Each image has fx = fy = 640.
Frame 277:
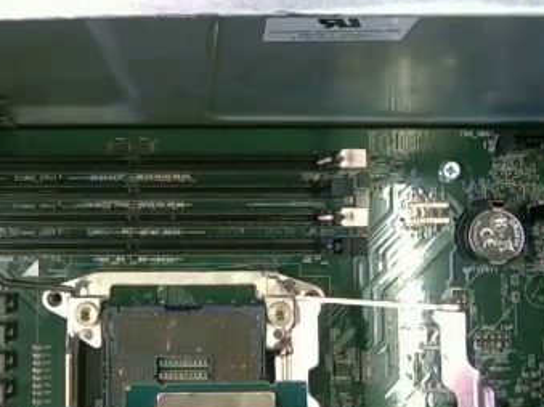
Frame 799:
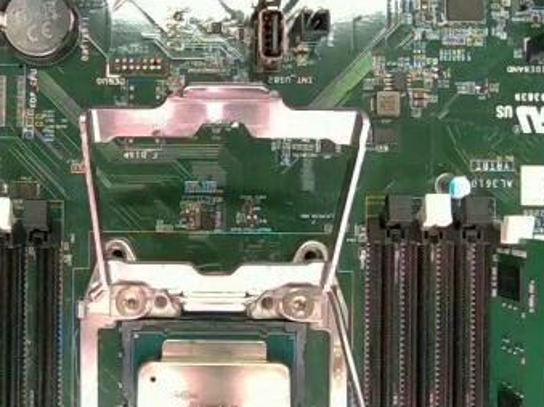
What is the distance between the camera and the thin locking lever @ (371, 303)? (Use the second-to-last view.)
23.2 cm

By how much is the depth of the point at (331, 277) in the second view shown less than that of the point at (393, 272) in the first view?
6.0 cm

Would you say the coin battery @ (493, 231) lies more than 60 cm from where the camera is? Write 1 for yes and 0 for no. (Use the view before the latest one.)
0

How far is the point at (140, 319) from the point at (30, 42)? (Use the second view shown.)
8.3 cm

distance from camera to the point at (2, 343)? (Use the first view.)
21.6 cm

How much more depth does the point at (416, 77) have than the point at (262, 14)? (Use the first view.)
8.7 cm

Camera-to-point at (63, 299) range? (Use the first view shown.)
22.5 cm

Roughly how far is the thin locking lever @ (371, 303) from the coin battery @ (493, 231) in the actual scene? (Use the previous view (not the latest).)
5.2 cm

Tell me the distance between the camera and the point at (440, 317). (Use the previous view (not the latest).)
19.6 cm

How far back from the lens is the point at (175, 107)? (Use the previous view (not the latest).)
20.6 cm

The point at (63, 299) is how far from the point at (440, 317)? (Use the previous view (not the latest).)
12.8 cm

